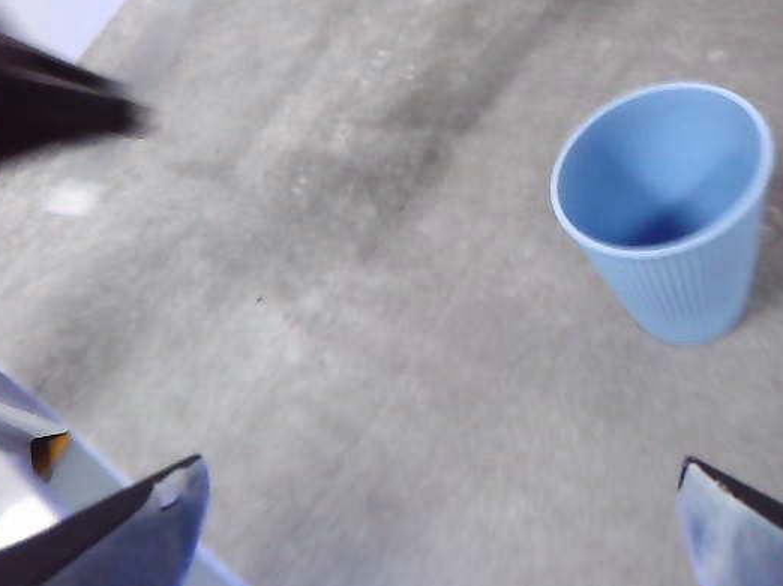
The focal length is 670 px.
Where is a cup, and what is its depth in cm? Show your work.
Pixel: (660, 180)
Opposite edges: (636, 319), (677, 83)
Span in the image = sqrt((677 - 636)**2 + (319 - 83)**2) = 240 px
Physical span ~ 10.5 cm
Distance from the camera = focal length * physical span / span in the image = 670 * 10.5 / 240 = 29.3 cm
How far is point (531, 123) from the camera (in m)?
0.446
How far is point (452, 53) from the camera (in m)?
0.510
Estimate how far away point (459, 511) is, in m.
0.353
